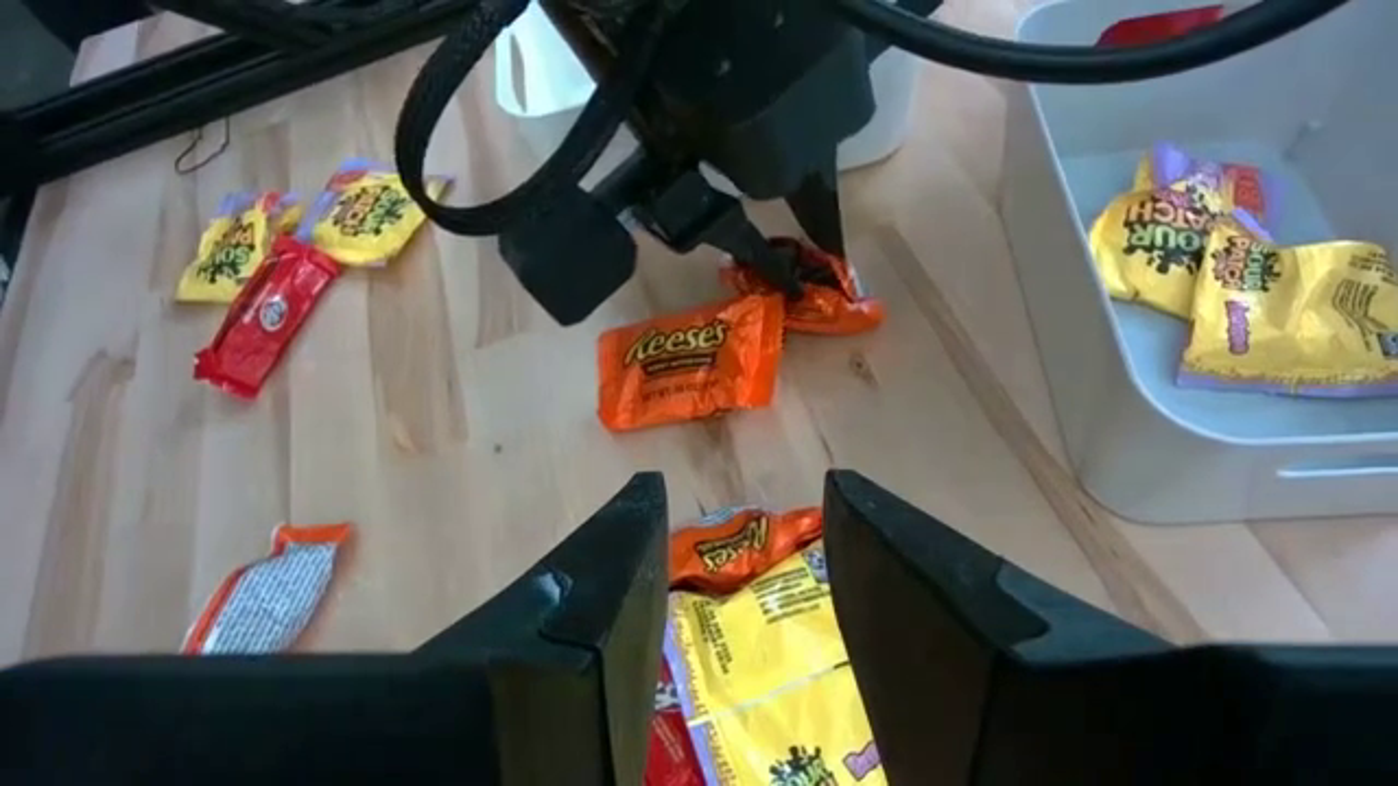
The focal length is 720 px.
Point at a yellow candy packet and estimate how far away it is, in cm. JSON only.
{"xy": [1294, 335], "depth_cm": 25.1}
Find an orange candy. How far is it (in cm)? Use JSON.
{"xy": [686, 363], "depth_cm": 29.8}
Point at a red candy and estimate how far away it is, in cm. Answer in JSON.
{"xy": [274, 304], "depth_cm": 36.0}
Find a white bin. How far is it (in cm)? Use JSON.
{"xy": [1187, 455], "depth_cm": 19.4}
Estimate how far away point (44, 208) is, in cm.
47.9
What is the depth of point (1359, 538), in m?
0.235
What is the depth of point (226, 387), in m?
0.347
